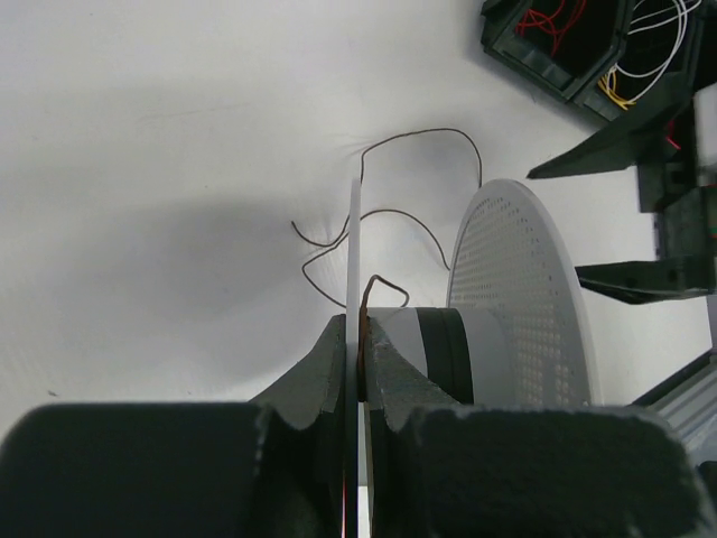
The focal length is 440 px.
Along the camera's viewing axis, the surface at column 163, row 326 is 32.6 cm out.
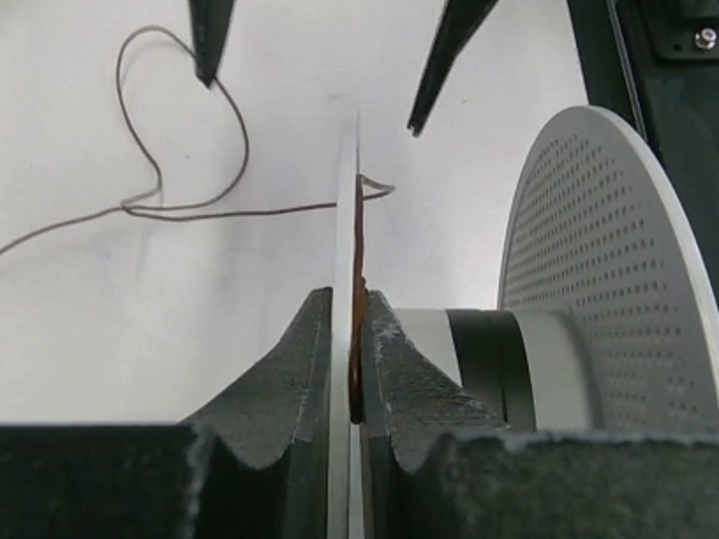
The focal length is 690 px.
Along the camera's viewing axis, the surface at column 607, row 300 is 16.7 cm out.
